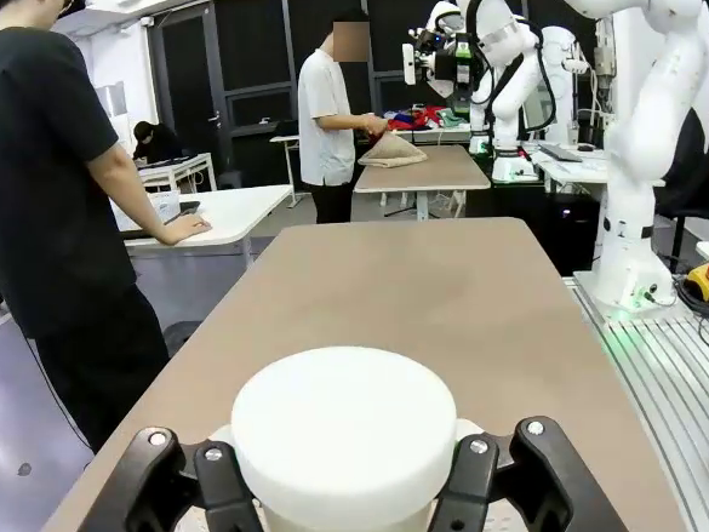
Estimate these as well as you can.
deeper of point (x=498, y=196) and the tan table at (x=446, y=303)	point (x=498, y=196)
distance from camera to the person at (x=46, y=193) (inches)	29.1
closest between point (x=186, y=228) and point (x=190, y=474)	point (x=190, y=474)
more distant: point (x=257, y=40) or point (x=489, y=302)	point (x=257, y=40)
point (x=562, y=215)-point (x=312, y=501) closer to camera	point (x=312, y=501)
